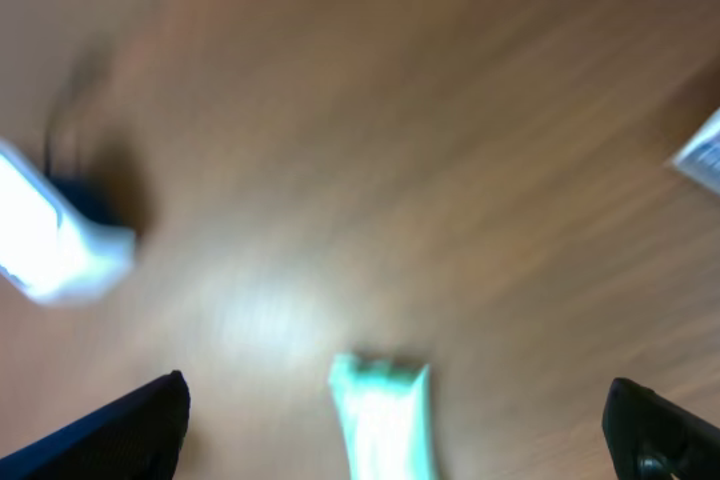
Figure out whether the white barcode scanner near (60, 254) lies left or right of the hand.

The white barcode scanner near (60, 254) is positioned to the gripper's left.

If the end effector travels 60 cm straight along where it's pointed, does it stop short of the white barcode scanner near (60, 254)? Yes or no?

No

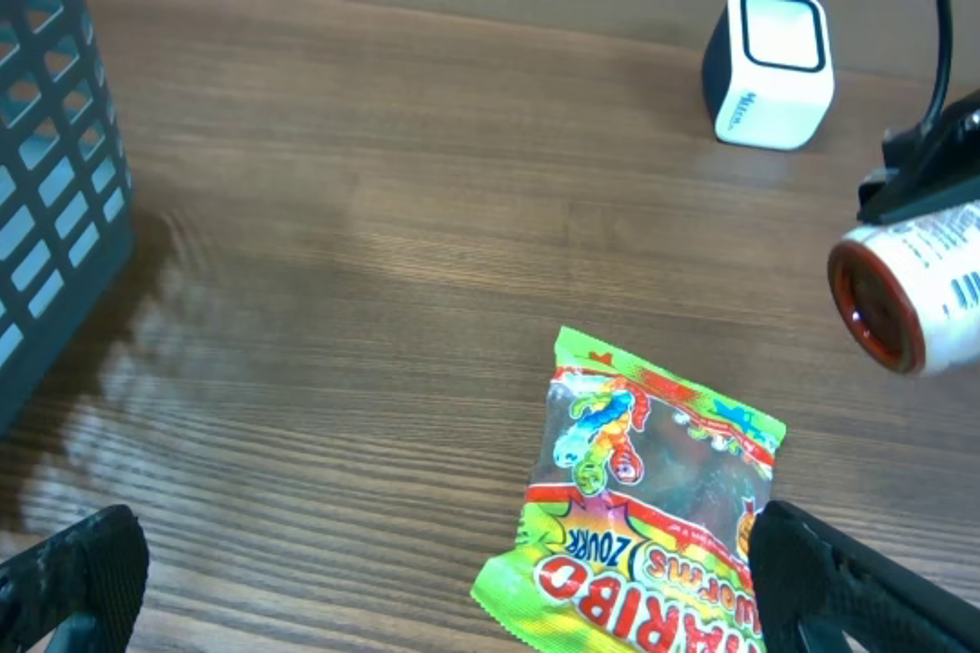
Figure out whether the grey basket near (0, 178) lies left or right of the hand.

The grey basket near (0, 178) is positioned to the gripper's left.

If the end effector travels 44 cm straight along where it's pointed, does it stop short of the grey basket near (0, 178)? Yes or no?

No

